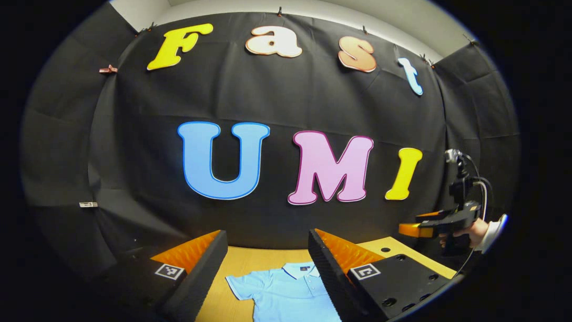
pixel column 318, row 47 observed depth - 57.6 cm
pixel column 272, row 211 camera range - 63.4 cm
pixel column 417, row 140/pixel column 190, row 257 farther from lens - pixel column 417, row 140
